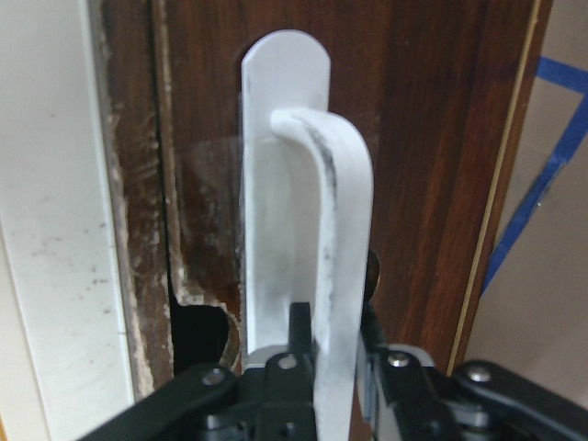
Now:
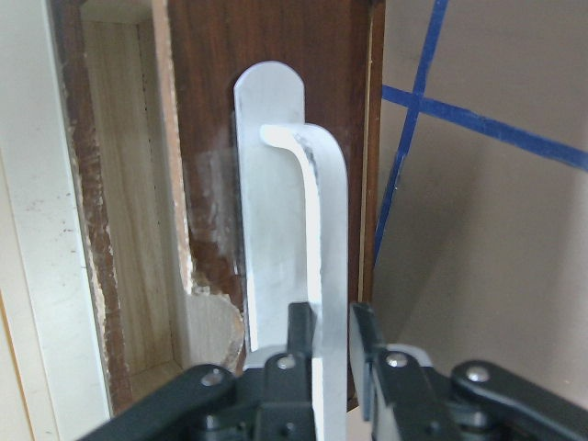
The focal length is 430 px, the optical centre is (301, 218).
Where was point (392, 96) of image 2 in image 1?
[558, 76]
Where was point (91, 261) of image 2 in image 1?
[136, 329]
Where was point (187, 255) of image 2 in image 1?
moved
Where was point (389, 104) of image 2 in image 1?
[549, 86]
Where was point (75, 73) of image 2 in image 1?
[124, 14]
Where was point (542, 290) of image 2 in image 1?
out of view
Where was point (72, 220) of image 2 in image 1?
[106, 265]
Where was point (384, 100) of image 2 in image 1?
[541, 80]
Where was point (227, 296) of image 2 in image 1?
moved
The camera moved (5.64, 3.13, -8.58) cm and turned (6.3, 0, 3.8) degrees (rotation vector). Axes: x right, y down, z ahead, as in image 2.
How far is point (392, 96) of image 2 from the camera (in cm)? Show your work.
Same point in image 1: (558, 76)
Lens distortion: small
With the camera's turn undone = (558, 76) rotated by (-6.3, 0, -3.8) degrees = (542, 111)
Disparity in x = 542 − 392 = 150 px
Pixels from centre = 542 − 301 = 241 px
Depth = (focal length × move right − pixels from centre × move ahead) / disparity = (430 × 5.64 − 241 × (-8.58)) / 150 = (2425.2 − (-2067.78)) / 150 = 4492.98 / 150 = 30.0 cm
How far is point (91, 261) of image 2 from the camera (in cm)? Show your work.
Same point in image 1: (136, 329)
Lens distortion: small
With the camera's turn undone = (136, 329) rotated by (-6.3, 0, -3.8) degrees = (139, 392)
Disparity in y = 392 − 261 = 131 px
Pixels from centre = 392 − 218 = 174 px
Depth = (focal length × move down − pixels from centre × move ahead) / disparity = (430 × 3.13 − 174 × (-8.58)) / 131 = (1345.9 − (-1492.92)) / 131 = 2838.82 / 131 = 21.7 cm
